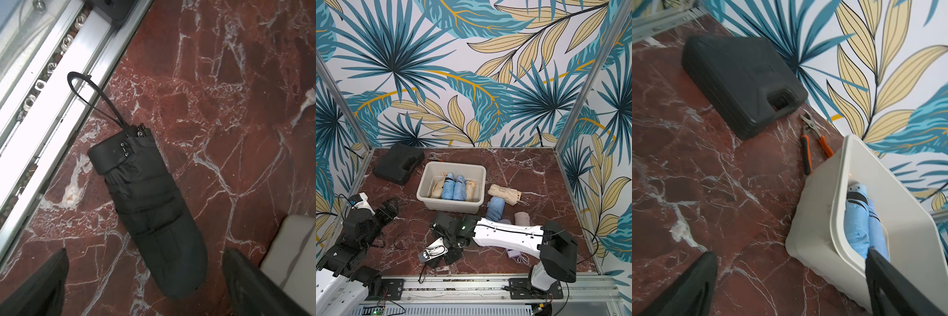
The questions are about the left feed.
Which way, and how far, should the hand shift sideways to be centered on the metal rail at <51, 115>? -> left 9.3 cm
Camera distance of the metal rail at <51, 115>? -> 17.0 cm
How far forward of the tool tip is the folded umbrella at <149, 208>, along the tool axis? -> 5.7 cm
